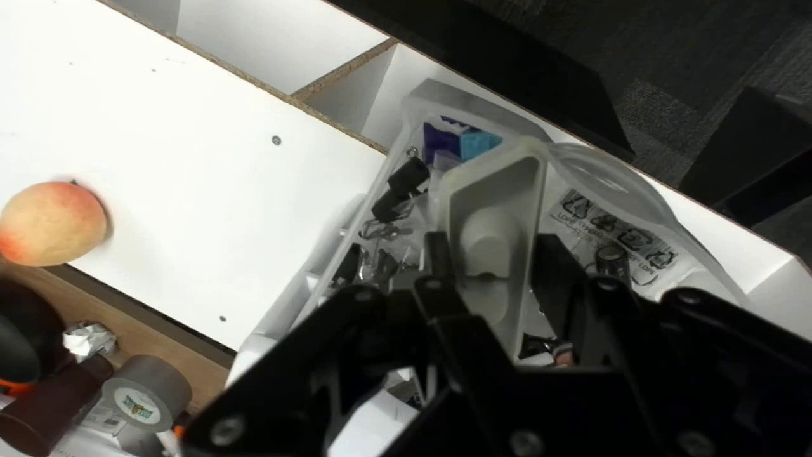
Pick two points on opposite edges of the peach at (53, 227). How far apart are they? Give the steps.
Actual size: about 7.1 cm
Edges: (53, 182), (53, 264)
Size in the image = 264 - 182 = 82 px
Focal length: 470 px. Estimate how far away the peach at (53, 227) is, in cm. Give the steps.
Distance = focal length * actual size / size in the image = 470 * 7.1 / 82 = 40.7 cm
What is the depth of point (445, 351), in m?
0.092
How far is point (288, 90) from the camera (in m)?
0.659
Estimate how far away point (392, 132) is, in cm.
65.6
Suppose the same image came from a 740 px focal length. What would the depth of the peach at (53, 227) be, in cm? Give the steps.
Distance = focal length * actual size / size in the image = 740 * 7.1 / 82 = 64.1 cm
